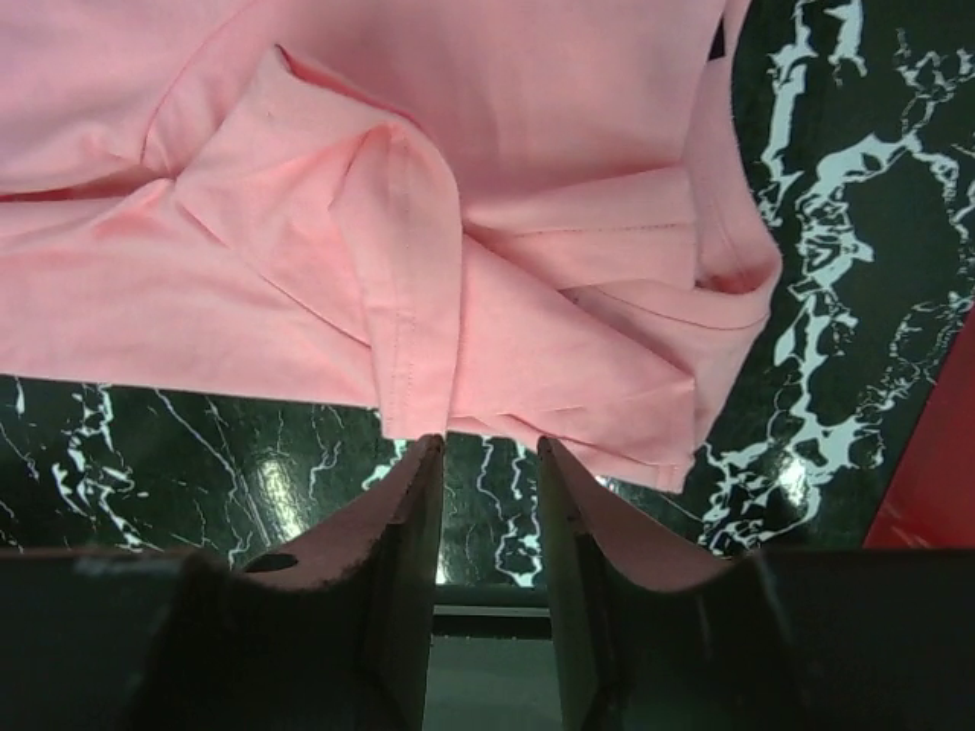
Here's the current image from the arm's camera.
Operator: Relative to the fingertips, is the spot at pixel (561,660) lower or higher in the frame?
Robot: Lower.
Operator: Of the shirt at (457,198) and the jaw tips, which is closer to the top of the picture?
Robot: The shirt at (457,198).
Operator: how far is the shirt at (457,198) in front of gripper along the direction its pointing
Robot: Approx. 7.6 centimetres.
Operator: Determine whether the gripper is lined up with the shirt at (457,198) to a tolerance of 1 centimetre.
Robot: No.
